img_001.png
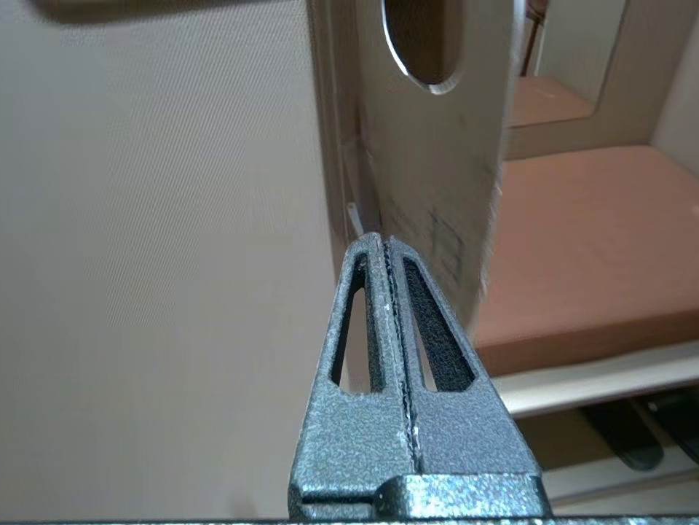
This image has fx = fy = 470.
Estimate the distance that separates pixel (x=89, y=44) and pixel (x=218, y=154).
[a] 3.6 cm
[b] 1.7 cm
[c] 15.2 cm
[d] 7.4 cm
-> [d]
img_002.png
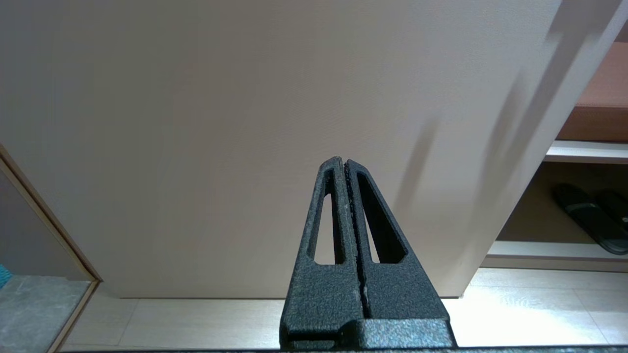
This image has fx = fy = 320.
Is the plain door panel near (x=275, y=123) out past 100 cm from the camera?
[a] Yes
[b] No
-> [b]
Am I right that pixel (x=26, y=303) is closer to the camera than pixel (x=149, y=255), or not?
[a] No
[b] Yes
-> [a]
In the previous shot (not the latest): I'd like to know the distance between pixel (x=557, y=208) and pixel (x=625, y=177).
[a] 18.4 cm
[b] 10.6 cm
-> [a]
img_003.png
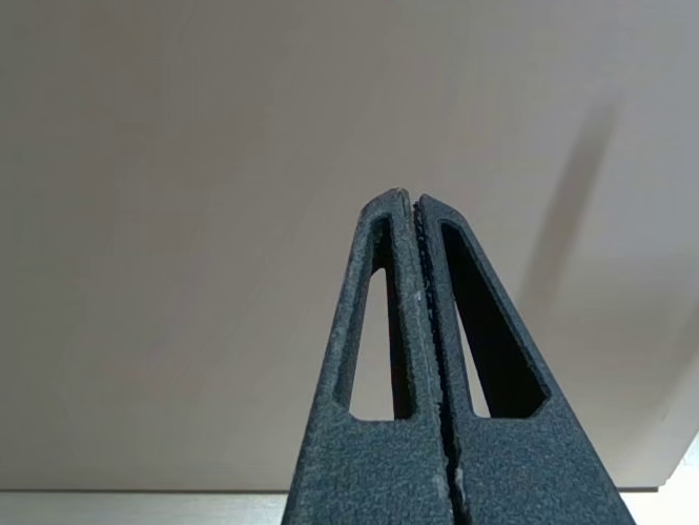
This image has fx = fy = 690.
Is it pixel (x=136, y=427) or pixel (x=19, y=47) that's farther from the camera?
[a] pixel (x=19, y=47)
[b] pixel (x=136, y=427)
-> [b]
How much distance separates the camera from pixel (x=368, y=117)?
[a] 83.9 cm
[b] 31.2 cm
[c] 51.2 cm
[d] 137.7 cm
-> [c]
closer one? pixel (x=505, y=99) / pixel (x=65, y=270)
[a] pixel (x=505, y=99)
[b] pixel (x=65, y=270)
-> [a]
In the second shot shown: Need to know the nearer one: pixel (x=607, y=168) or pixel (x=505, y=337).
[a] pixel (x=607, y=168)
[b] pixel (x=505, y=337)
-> [b]
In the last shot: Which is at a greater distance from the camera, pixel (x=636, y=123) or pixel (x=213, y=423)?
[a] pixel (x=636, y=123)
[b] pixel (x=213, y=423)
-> [b]
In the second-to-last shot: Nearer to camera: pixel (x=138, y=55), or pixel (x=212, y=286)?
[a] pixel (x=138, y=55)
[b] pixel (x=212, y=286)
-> [a]
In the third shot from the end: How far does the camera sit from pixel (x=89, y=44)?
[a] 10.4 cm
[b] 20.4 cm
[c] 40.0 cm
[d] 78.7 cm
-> [b]
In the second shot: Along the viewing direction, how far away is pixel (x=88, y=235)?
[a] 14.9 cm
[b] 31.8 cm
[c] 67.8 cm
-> [c]
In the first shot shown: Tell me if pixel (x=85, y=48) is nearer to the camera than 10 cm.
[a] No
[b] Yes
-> [a]
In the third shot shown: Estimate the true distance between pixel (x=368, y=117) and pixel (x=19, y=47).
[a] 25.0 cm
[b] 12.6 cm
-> [a]
